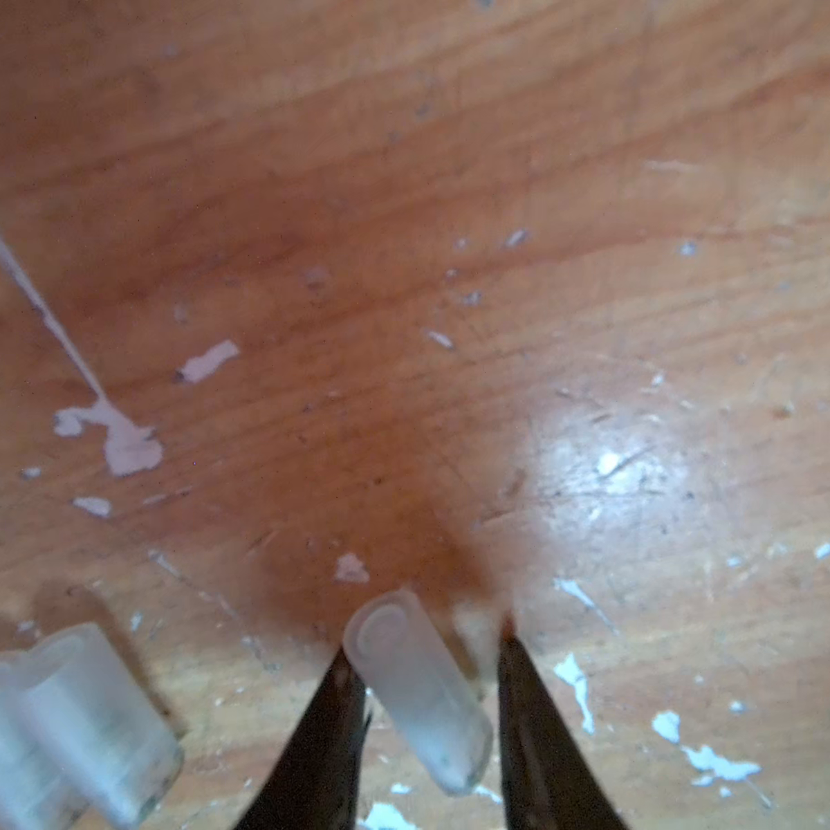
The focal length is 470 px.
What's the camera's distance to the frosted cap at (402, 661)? 83 mm.
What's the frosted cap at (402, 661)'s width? 15 mm.
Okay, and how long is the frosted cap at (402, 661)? 38 mm.
